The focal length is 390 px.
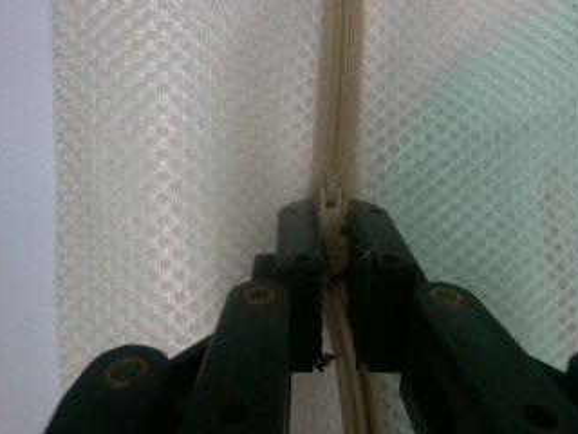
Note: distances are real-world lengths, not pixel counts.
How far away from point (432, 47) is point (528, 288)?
0.08m

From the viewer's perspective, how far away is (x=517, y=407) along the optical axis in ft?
0.15

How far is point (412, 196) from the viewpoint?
0.12 metres

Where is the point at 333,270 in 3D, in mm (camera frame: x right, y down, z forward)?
(11, 13, 96)

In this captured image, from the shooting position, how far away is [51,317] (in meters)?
0.11

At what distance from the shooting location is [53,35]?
0.11m

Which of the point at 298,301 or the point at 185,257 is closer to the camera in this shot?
the point at 298,301

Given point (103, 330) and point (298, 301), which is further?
point (103, 330)

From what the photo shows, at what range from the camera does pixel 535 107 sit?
123 mm

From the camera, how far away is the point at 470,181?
122 mm

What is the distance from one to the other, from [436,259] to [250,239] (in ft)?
0.19

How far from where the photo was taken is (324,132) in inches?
4.04

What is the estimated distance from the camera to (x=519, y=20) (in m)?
0.12

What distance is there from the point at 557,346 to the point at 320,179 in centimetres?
9.4

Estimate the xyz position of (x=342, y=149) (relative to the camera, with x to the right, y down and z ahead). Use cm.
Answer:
(1.4, -1.8, 10.2)

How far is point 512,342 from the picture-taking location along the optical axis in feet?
0.19

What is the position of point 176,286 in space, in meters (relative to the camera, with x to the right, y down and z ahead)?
(-0.034, 0.021, 0.117)

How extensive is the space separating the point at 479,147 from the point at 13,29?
14.1 cm

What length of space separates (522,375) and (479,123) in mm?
91
